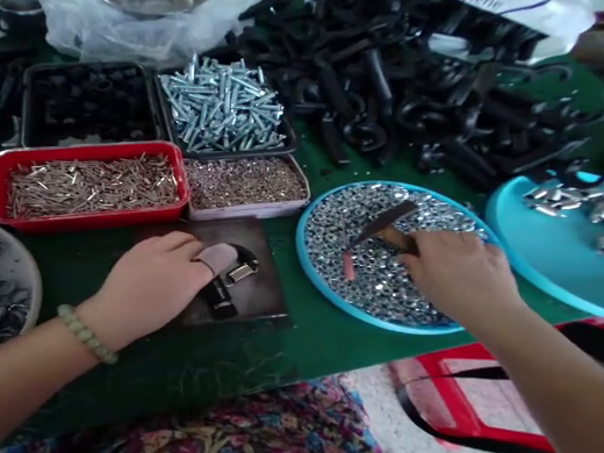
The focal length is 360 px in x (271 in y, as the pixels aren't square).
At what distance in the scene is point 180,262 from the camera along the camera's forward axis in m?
0.270

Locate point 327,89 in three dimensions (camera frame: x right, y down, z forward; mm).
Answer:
(31, -261, 540)

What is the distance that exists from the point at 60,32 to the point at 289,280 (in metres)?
0.579

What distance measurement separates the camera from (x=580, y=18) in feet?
2.351

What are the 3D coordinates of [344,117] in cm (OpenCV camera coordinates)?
(5.5, -20.8, 54.9)

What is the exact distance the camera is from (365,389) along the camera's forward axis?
116.7cm

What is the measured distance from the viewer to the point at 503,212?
58.3 centimetres

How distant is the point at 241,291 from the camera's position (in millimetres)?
365

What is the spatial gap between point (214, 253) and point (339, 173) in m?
0.299

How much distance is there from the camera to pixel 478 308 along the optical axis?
1.153 feet

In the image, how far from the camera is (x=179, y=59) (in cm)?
53.9

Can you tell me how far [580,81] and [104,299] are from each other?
1.000 m

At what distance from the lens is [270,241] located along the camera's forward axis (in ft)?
1.424

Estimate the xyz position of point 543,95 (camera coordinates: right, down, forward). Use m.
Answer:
(0.436, -0.325, 0.809)

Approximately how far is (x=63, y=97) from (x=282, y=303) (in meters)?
0.445

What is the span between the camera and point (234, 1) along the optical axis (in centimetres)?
57.1

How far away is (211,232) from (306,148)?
0.238 m
